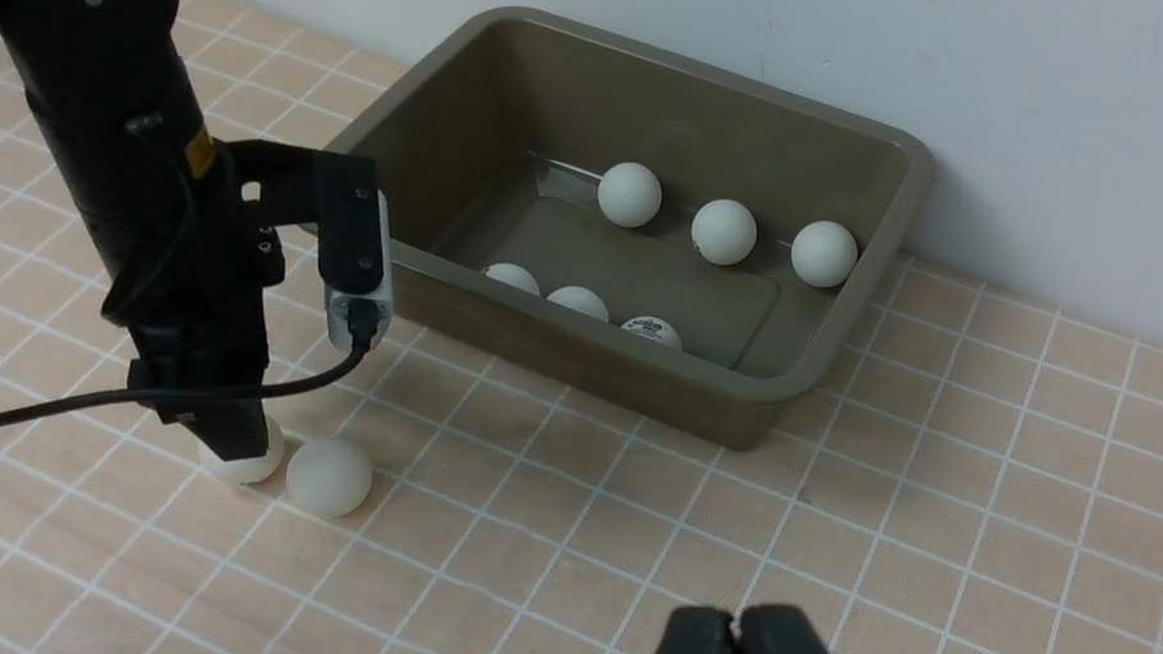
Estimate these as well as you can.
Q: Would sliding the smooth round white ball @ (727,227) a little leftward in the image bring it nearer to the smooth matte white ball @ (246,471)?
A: yes
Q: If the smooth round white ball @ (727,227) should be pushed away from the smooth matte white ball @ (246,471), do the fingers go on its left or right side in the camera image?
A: left
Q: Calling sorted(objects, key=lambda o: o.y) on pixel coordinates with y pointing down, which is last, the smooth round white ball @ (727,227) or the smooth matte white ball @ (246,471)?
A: the smooth matte white ball
